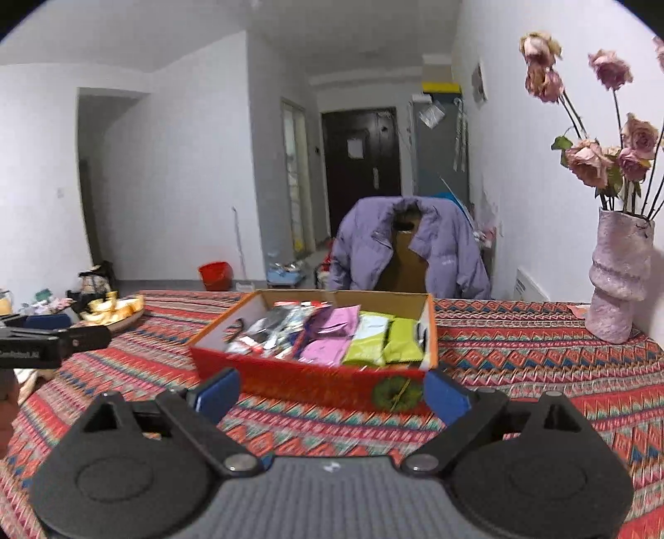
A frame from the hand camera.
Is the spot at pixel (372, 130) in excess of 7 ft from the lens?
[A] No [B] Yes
[B] Yes
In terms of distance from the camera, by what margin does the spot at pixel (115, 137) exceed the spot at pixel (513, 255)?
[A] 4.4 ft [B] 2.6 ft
[A] 4.4 ft
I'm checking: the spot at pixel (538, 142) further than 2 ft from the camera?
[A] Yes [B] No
[A] Yes
